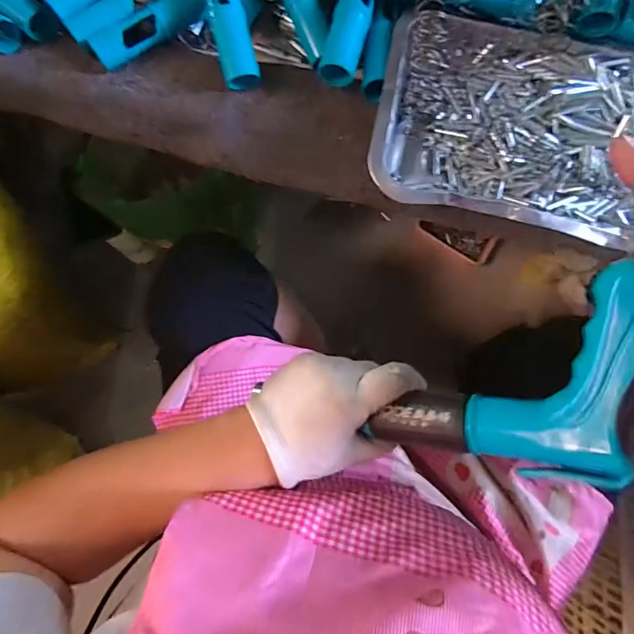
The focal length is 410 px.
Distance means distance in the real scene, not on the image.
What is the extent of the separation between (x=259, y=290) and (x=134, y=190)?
0.327m

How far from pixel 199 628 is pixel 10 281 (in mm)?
609

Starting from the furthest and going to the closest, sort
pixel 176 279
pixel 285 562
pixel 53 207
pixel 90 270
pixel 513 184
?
pixel 53 207 → pixel 90 270 → pixel 176 279 → pixel 513 184 → pixel 285 562

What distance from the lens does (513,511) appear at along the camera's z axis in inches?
17.47

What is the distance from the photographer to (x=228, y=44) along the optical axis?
0.330 metres

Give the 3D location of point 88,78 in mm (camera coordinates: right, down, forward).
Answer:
(-207, -217, 347)

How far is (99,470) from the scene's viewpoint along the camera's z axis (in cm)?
29.3

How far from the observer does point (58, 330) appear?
0.754 meters

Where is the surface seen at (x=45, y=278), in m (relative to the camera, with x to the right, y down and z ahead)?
(-0.473, -0.069, 0.695)

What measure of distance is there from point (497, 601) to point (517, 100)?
1.156 feet

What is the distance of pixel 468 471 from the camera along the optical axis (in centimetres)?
46.1

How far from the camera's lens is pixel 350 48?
12.64 inches

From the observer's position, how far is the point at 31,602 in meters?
0.231

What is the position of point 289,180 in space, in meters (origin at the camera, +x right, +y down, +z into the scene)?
(-0.026, -0.130, 0.377)

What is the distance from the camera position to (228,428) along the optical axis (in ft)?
0.958

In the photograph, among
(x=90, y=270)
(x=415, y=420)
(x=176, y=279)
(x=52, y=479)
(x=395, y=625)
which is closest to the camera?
(x=395, y=625)

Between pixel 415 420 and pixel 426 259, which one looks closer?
pixel 415 420

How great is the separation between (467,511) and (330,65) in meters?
0.442

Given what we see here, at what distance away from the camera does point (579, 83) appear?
320 millimetres

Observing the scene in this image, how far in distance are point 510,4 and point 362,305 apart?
776 millimetres

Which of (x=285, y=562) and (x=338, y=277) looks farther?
(x=338, y=277)

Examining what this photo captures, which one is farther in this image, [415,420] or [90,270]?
[90,270]

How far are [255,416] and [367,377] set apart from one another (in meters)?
0.080
